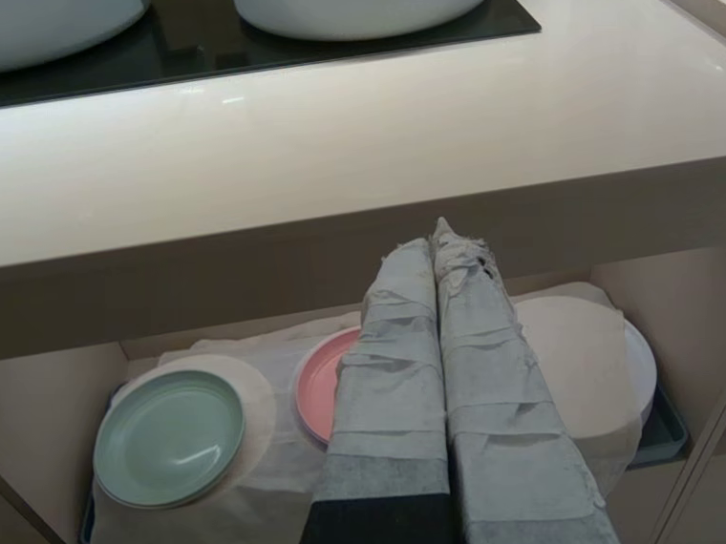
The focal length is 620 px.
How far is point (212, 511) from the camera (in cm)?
73.1
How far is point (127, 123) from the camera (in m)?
0.56
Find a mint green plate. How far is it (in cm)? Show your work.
Location: (170, 436)
Edge pixels: (97, 438), (242, 438)
Apparent size = 242 − 97 = 145 px
Real size ≈ 18.6 cm
Depth = focal length × real size / apparent size = 620 × 18.6 / 145 = 79.5 cm
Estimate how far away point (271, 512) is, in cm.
74.2
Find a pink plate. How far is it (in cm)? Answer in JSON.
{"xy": [318, 367], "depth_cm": 84.0}
